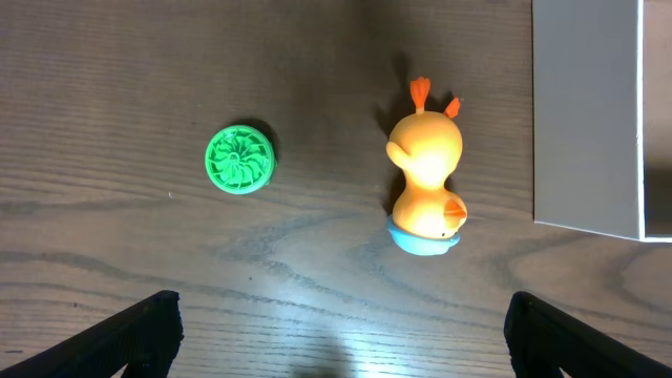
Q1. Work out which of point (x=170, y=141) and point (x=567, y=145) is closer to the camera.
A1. point (x=567, y=145)

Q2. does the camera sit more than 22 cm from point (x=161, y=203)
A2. Yes

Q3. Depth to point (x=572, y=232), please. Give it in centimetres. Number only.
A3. 28.3

